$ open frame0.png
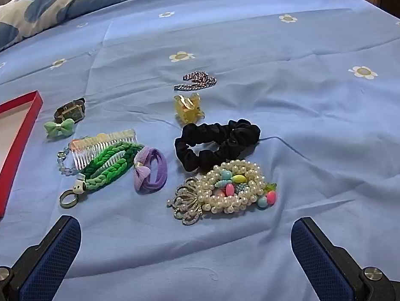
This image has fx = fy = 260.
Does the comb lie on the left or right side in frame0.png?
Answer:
Left.
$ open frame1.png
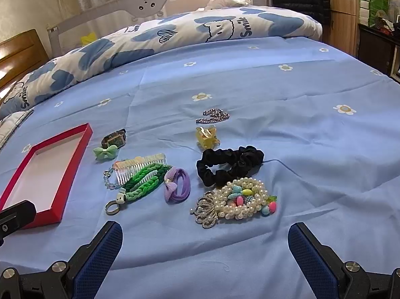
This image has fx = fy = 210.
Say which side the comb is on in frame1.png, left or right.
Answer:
Left.
